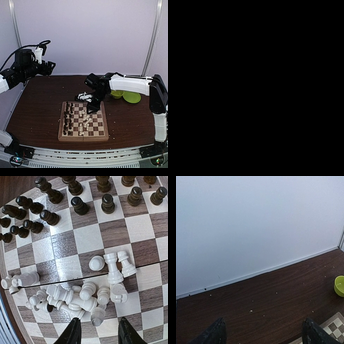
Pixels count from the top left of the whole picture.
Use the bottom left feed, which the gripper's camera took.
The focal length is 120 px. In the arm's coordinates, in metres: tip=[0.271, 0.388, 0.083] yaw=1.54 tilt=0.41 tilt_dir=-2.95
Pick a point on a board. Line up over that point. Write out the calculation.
Board: at (89, 239)
Spot straight below the gripper: (99, 320)
Error right in the image ≈ -0.014 m
Error up in the image ≈ 0.077 m
Image right, in the arm's axes = (cos(yaw), sin(yaw)) = (cos(1.54), sin(1.54)) = (0.031, 1.000)
Image up, in the arm's axes = (-sin(yaw), cos(yaw)) = (-1.000, 0.031)
Move = error right × image right + error up × image up = -0.014 × (0.031, 1.000) + 0.077 × (-1.000, 0.031) = (-0.077, -0.012) m
Target = tip + move = (0.271, 0.388) + (-0.077, -0.012) = (0.194, 0.376) m
Distance to move = √((-0.077)² + (-0.012)²) = 0.078 m
Lined up before the move (within 0.02 m)? 0.078 ≥ 0.02, so no
